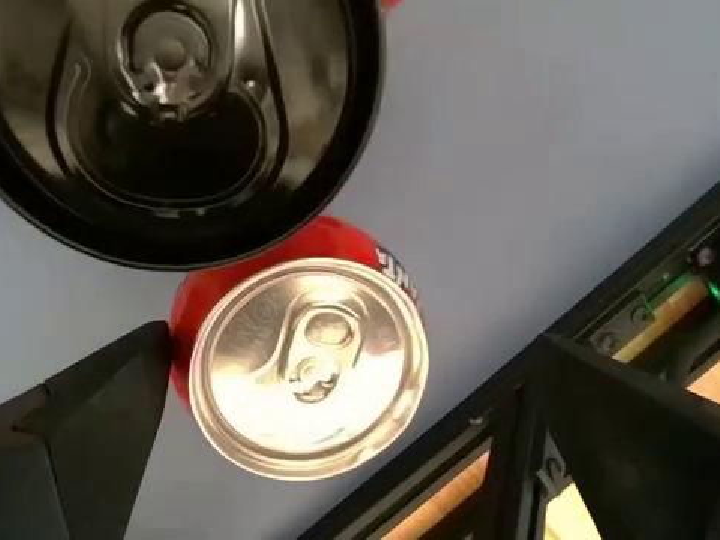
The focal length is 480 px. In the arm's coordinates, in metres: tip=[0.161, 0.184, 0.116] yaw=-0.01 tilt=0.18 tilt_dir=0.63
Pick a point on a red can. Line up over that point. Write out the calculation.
Red can: at (308, 368)
Going straight down, the gripper lands at: (361, 354)
Error right in the image ≈ -0.013 m
Error up in the image ≈ -0.001 m
Image right, in the arm's axes = (cos(yaw), sin(yaw)) = (cos(-0.01), sin(-0.01)) = (1.000, -0.010)
Image up, in the arm's axes = (-sin(yaw), cos(yaw)) = (0.010, 1.000)
Move = error right · image right + error up · image up = -0.013 · (1.000, -0.010) + (-0.001) · (0.010, 1.000) = (-0.013, -0.001) m
Goal = tip + move = (0.161, 0.184) + (-0.013, -0.001) = (0.148, 0.183) m
Length of the move = √((-0.013)² + (-0.001)²) = 0.013 m
Lined up before the move (within 0.02 m)? 0.013 < 0.02, so yes
